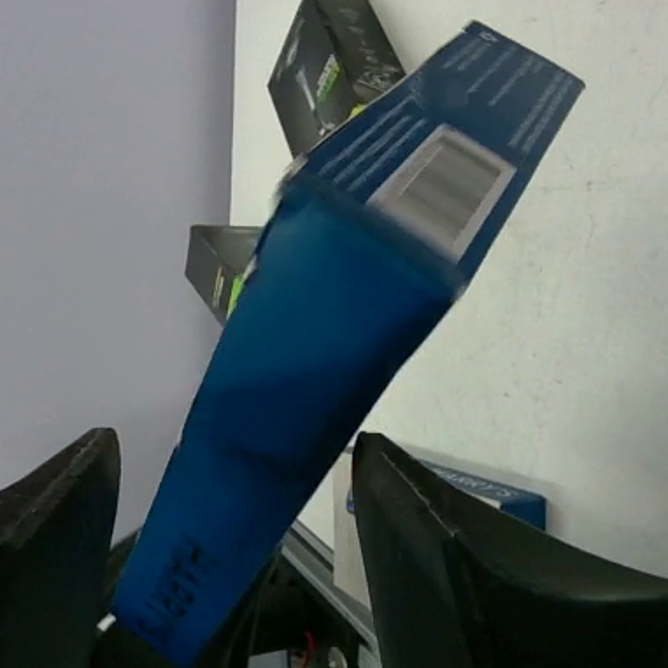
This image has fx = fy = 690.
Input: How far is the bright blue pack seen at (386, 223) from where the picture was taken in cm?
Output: 11.5 centimetres.
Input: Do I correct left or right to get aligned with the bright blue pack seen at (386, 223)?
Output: Right.
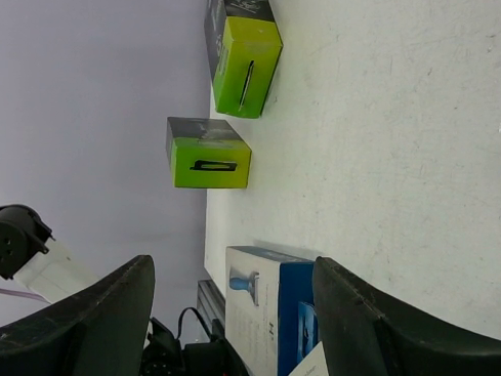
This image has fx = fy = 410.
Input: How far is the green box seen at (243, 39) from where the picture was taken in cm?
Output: 40.8 centimetres.
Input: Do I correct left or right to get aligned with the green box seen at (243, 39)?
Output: Right.
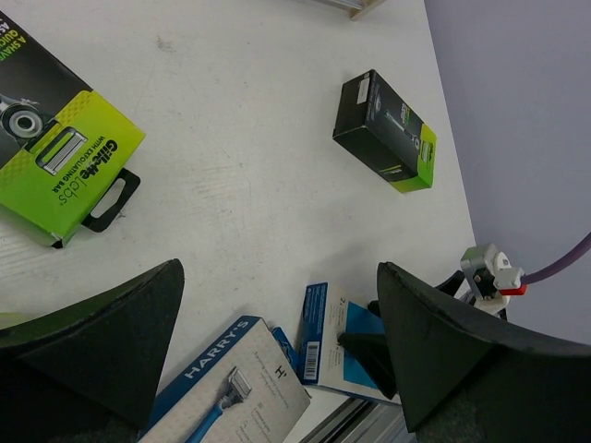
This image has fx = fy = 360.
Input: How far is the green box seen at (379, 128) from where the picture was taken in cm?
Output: 48.1 centimetres.
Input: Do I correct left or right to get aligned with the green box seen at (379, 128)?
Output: Right.
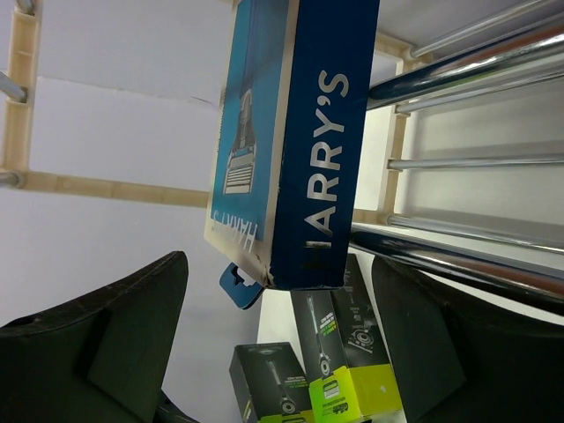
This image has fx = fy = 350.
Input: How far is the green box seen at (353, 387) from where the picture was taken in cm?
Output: 34.3 centimetres.
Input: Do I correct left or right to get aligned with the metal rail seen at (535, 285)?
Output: Right.
